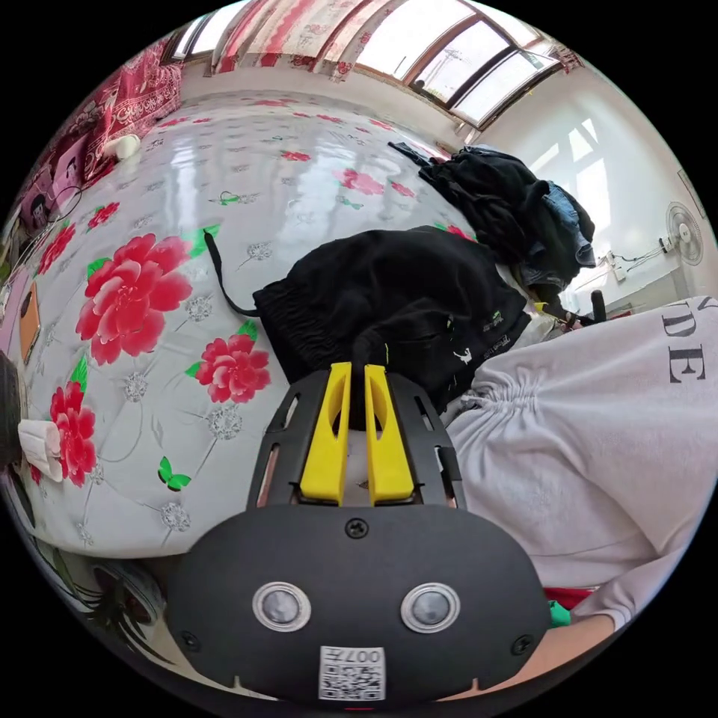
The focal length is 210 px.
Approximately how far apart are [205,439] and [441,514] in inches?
10.84

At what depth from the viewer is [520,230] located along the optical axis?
625 mm

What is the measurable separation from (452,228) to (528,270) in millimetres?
469

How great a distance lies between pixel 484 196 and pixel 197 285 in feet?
3.782

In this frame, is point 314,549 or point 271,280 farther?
point 271,280

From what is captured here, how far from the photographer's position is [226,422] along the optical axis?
226 millimetres

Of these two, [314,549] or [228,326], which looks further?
[228,326]

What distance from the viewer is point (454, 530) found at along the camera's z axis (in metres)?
0.045

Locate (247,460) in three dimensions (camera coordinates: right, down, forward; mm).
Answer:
(-144, 116, 222)

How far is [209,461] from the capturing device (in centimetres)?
20.2

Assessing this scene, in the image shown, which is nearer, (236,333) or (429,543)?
(429,543)

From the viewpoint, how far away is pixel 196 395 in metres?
0.221

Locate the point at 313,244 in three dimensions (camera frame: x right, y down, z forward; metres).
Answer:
(-0.099, -0.243, 0.371)

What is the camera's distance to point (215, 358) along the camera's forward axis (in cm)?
24.6

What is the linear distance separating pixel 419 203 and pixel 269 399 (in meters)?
0.832

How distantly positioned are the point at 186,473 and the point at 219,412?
0.307ft

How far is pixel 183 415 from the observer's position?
0.206 metres

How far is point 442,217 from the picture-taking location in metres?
0.669

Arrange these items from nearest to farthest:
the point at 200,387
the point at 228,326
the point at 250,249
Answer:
the point at 200,387, the point at 228,326, the point at 250,249

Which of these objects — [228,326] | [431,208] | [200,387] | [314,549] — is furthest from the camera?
[431,208]

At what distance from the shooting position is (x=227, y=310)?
270mm

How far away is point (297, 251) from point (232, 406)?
0.295m

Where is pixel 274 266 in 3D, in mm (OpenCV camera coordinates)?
(-153, -174, 322)
